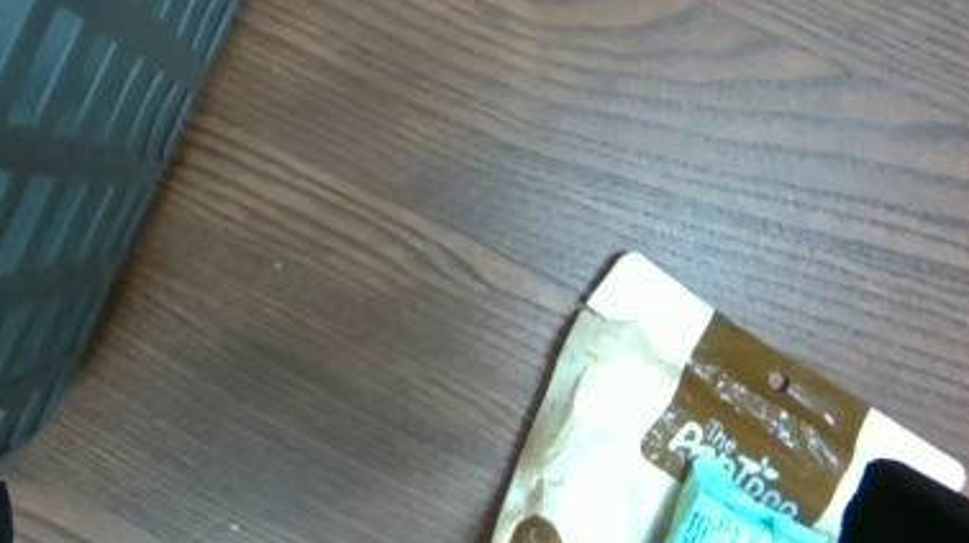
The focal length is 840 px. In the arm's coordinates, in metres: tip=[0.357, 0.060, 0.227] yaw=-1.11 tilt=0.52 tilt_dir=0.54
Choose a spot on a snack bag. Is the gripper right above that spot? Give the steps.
Snack bag: pixel (675, 393)
Spot straight below the gripper: (421, 335)
Offset right in the image ≈ 0.095 m
Offset up in the image ≈ -0.019 m
Image right, in the arm's axes = (cos(yaw), sin(yaw)) = (cos(-1.11), sin(-1.11)) = (0.445, -0.896)
Image up, in the arm's axes = (-sin(yaw), cos(yaw)) = (0.896, 0.445)
Move = offset right × image right + offset up × image up = 0.095 × (0.445, -0.896) + (-0.019) × (0.896, 0.445) = (0.025, -0.094) m
New position = tip + move = (0.357, 0.060) + (0.025, -0.094) = (0.382, -0.034) m
Length of the move = √(0.025² + (-0.094)²) = 0.097 m
Lined up (within 0.02 m)? 0.097 ≥ 0.02, so no
